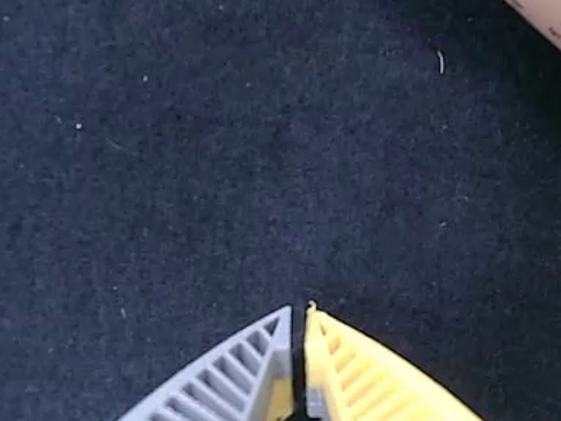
<question>Guess how far the surface at 2,0 is from the lens. Roughly is fine. Tell me briefly.</question>
<answer>From where the picture was taken, the surface at 2,0 is about 7 inches away.</answer>
<question>Depth reading at the surface at 162,223? Roughly is fine. Tell me briefly.</question>
<answer>The surface at 162,223 lies at roughly 6 inches from the camera.</answer>
<question>What's the straight distance from the surface at 327,89 over to the surface at 162,223? Roughly is fine. Tell me briefly.</question>
<answer>A string stretched from the surface at 327,89 to the surface at 162,223 would measure 2 inches.</answer>
<question>Find the distance between the surface at 432,139 and the camera. Roughly is fine. Tell me briefly.</question>
<answer>From where the picture was taken, the surface at 432,139 is about 6 inches away.</answer>
<question>what's the real distance the surface at 512,261 to the surface at 2,0
Roughly is fine. Tell me briefly.</question>
<answer>Going straight from the surface at 512,261 to the surface at 2,0 covers 6 inches.</answer>
<question>Tell me the distance from the viewpoint to the surface at 251,265. Roughly is fine. Tell me briefly.</question>
<answer>From where the picture was taken, the surface at 251,265 is about 6 inches away.</answer>
